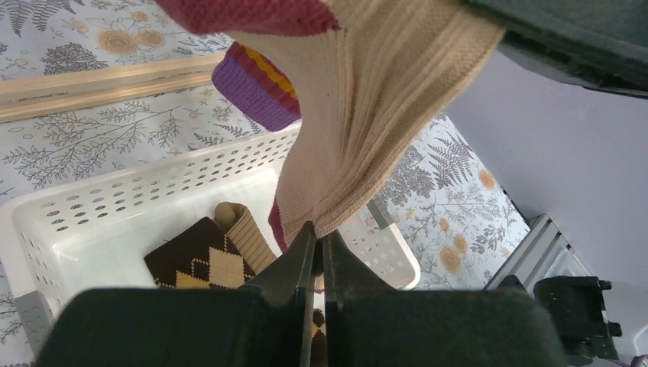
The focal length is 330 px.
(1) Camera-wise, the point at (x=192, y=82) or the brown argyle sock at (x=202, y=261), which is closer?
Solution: The brown argyle sock at (x=202, y=261).
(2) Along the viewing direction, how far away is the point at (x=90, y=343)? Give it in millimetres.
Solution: Approximately 30 mm.
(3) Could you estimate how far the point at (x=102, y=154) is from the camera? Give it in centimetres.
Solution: Approximately 33.2 cm.
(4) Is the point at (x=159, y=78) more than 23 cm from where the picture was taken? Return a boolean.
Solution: True
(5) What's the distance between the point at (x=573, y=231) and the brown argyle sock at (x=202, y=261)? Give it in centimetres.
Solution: Approximately 68.8 cm.
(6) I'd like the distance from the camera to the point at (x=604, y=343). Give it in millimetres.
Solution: Approximately 326 mm.
